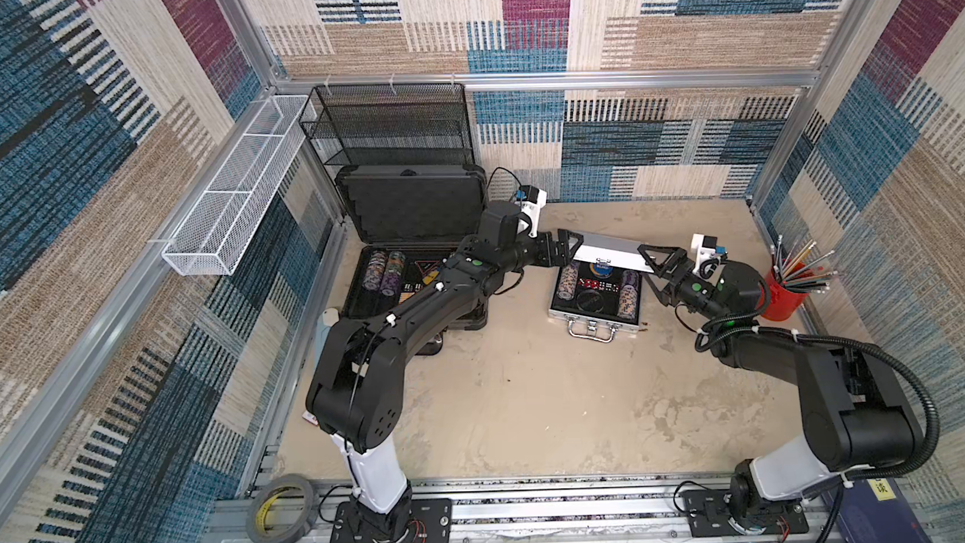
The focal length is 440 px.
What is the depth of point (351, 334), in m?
0.493
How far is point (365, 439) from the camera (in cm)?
47.4
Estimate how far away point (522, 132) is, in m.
1.097
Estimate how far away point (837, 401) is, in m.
0.473
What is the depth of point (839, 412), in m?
0.466
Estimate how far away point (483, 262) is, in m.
0.680
